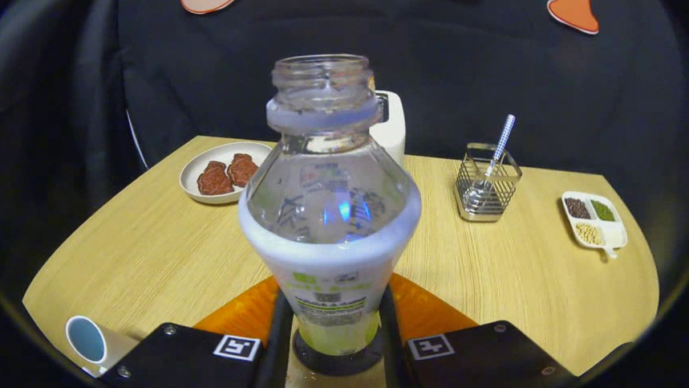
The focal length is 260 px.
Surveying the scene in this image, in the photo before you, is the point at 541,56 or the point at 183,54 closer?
the point at 541,56

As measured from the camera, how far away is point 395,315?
10.2 cm

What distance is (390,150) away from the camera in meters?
0.252

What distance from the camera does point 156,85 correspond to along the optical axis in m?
0.635

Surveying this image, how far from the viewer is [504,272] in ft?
0.889

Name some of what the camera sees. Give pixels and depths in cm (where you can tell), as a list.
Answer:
- spoon [505, 137]: 35.3 cm
- white appliance [391, 128]: 26.6 cm
- dark round disc [334, 364]
- orange mat [238, 313]: 9.9 cm
- white cup [86, 340]
- wooden table [154, 253]: 31.5 cm

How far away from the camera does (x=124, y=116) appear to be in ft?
2.240

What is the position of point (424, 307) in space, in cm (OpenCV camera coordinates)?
(3.6, 6.0, 10.6)

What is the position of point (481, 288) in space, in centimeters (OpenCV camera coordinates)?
(15.8, 13.1, 25.9)

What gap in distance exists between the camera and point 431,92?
1.484 ft

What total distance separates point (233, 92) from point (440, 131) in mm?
515

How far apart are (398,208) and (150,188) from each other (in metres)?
0.576

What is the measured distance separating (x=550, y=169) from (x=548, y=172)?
2.9 cm

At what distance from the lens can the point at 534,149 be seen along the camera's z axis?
456 mm

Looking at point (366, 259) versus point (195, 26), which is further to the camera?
point (195, 26)

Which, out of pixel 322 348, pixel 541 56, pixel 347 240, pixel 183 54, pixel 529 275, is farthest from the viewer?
pixel 183 54

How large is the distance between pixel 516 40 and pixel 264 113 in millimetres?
598

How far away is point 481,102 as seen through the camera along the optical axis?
0.432 m
